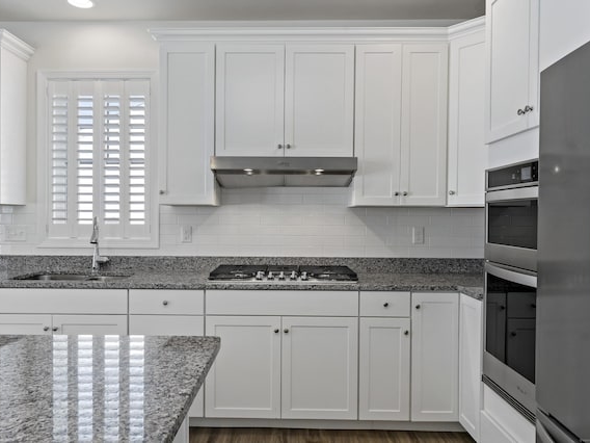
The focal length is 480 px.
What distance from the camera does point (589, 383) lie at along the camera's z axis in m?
1.09

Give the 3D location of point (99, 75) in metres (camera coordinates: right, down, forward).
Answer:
(-1.38, -1.03, 3.36)

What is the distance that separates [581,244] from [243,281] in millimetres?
1952

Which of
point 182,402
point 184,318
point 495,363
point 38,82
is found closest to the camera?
point 182,402

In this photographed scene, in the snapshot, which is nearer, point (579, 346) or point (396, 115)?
point (579, 346)

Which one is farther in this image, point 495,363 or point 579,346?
point 495,363

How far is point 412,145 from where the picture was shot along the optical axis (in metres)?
3.03

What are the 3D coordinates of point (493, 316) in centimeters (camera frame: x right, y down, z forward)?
(83, 40, 203)

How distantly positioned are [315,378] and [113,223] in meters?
1.78

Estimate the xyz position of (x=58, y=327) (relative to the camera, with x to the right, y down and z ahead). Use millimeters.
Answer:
(-1382, 616, 2774)

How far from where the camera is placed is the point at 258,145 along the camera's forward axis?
3019 millimetres

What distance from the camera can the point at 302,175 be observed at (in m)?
3.06

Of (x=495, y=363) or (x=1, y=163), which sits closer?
(x=495, y=363)

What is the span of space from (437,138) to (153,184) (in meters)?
1.95

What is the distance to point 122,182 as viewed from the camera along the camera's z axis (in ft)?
11.1

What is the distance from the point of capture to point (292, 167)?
288 centimetres

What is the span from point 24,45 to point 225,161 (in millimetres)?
1704

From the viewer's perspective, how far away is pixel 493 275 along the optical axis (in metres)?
1.98

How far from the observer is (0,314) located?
9.06 feet

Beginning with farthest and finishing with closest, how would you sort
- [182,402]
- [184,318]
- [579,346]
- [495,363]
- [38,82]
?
[38,82], [184,318], [495,363], [579,346], [182,402]

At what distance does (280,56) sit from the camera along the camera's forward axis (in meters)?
3.01

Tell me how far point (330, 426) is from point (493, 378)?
118 cm

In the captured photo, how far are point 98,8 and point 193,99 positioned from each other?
0.97 meters
